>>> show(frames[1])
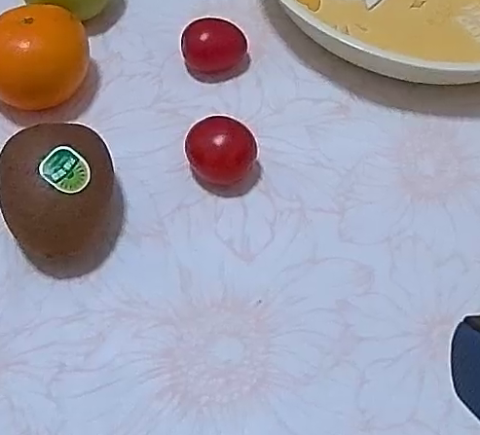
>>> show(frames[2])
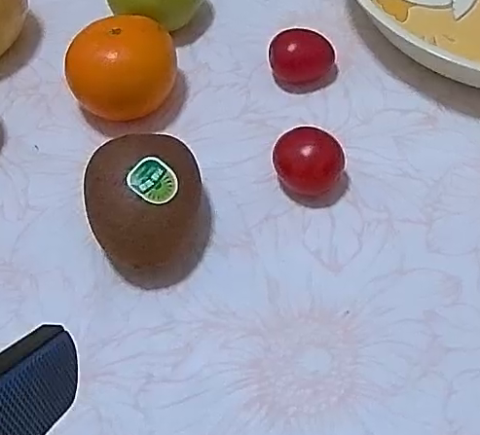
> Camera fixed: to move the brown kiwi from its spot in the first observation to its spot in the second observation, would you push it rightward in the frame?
yes
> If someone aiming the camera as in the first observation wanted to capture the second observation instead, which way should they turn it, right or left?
left
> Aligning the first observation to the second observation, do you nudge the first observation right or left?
right
